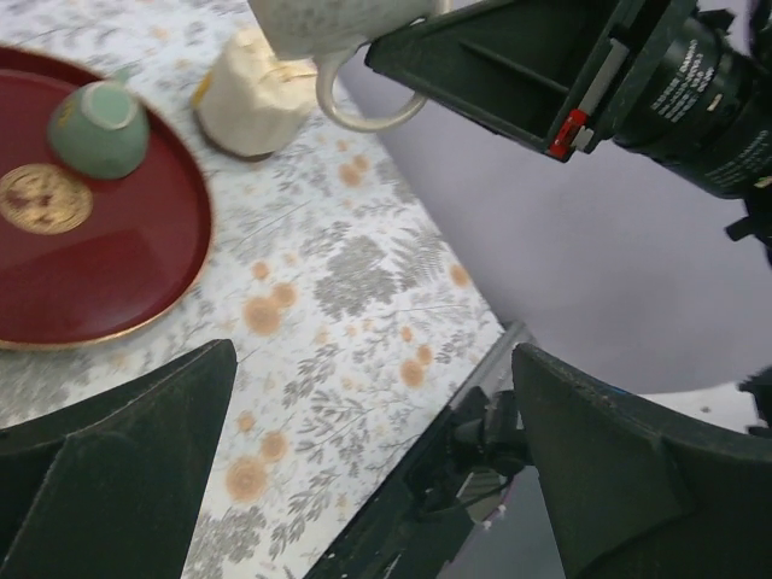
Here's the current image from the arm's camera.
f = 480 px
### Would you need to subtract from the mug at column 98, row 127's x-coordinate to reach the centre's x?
No

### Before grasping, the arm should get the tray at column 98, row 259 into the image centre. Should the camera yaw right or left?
Left

